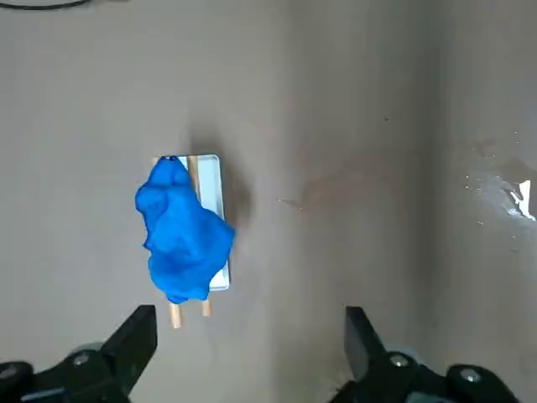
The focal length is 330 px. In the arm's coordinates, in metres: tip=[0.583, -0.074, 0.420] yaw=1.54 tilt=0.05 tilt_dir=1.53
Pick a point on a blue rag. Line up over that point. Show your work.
Blue rag: pixel (186, 233)
Going straight down, the gripper lands at: (257, 204)
Gap right in the image ≈ -0.090 m
Gap up in the image ≈ -0.017 m
Image right, in the arm's axes = (cos(yaw), sin(yaw)) = (cos(1.54), sin(1.54)) = (0.031, 1.000)
Image up, in the arm's axes = (-sin(yaw), cos(yaw)) = (-1.000, 0.031)
Move = gap right × image right + gap up × image up = -0.090 × (0.031, 1.000) + (-0.017) × (-1.000, 0.031) = (0.014, -0.091) m
Goal = tip + move = (0.583, -0.074) + (0.014, -0.091) = (0.597, -0.165) m
Length of the move = √(0.014² + (-0.091)²) = 0.092 m
Already lined up (within 0.02 m)? 0.092 ≥ 0.02, so no
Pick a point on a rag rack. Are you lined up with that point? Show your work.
Rag rack: pixel (215, 194)
Going straight down, the gripper lands at: (257, 204)
Gap right in the image ≈ -0.074 m
Gap up in the image ≈ 0.019 m
Image right, in the arm's axes = (cos(yaw), sin(yaw)) = (cos(1.54), sin(1.54)) = (0.031, 1.000)
Image up, in the arm's axes = (-sin(yaw), cos(yaw)) = (-1.000, 0.031)
Move = gap right × image right + gap up × image up = -0.074 × (0.031, 1.000) + 0.019 × (-1.000, 0.031) = (-0.021, -0.073) m
Goal = tip + move = (0.583, -0.074) + (-0.021, -0.073) = (0.562, -0.147) m
Length of the move = √((-0.021)² + (-0.073)²) = 0.076 m
Lined up (within 0.02 m)? 0.076 ≥ 0.02, so no
